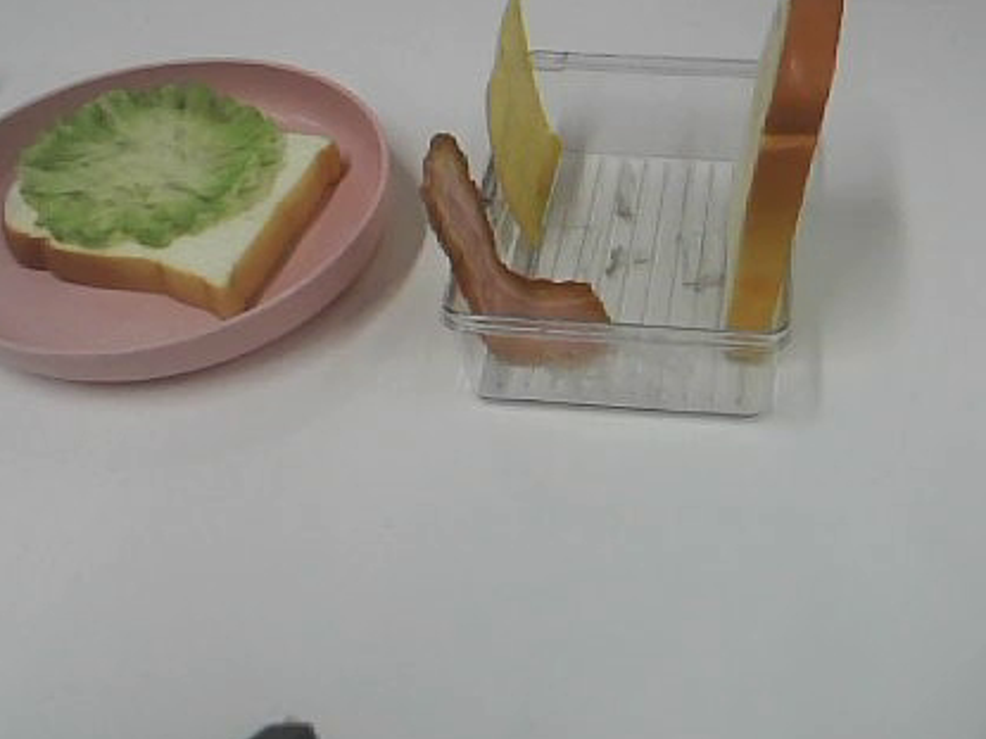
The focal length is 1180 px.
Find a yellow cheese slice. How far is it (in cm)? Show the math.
Position in the image: (526, 143)
Opposite edges: (501, 25), (541, 226)
Size in pixels = √((541 − 501)² + (226 − 25)²) = 205 px
True size ≈ 8.8 cm
Distance from the camera = focal length × true size / size in pixels = 1180 × 8.8 / 205 = 50.7 cm
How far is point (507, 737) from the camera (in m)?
0.386
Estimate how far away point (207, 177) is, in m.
0.538
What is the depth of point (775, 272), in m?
0.456
